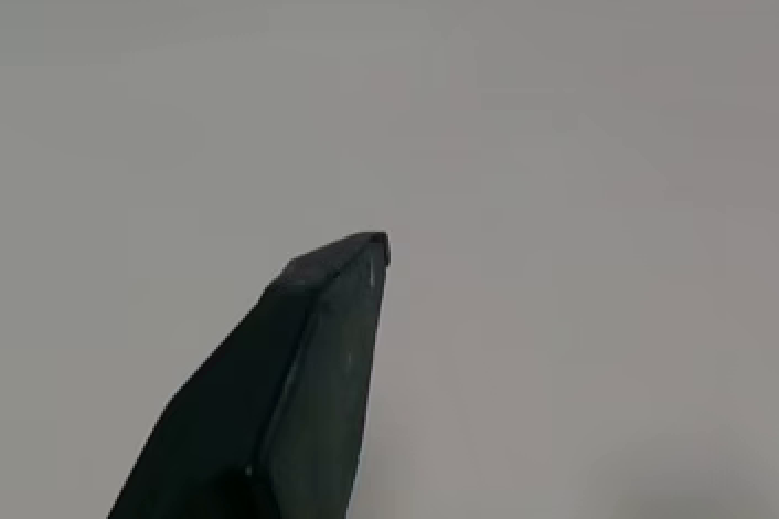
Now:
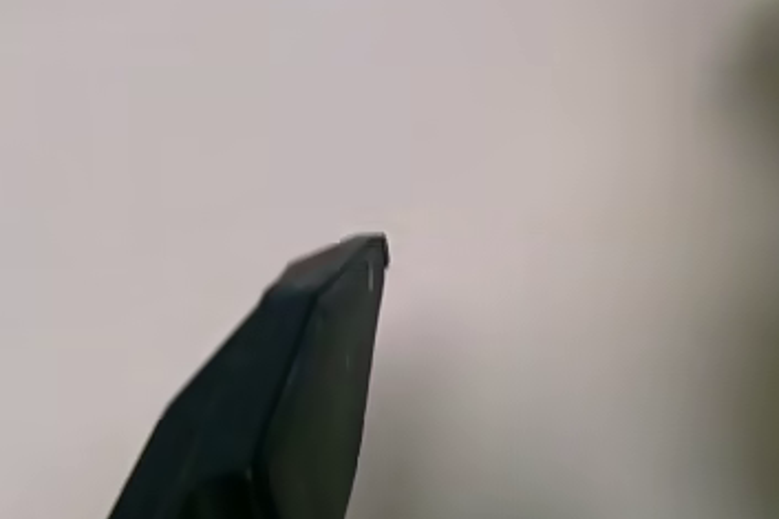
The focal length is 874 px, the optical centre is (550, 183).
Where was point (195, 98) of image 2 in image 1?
[472, 75]
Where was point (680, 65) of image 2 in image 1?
out of view
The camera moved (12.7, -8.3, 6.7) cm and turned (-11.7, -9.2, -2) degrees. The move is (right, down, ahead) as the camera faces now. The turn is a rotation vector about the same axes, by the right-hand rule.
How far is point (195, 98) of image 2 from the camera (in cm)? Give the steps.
Same point in image 1: (472, 75)
Lens distortion: small
Corrected for the turn = (472, 75) rotated by (11.7, 9.2, 2) degrees = (620, -114)
Parallax in x = 620 − 195 = 425 px
Pixels from centre = 620 − 550 = 70 px
Depth = (focal length × move right − pixels from centre × move ahead) / parallax = (874 × 12.7 − 70 × 6.7) / 425 = (11099.8 − 469) / 425 = 10630.8 / 425 = 25.0 cm
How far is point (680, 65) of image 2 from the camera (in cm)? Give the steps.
Same point in image 1: out of view, so can't triangulate
Depth by eye ≈ 26.2 cm
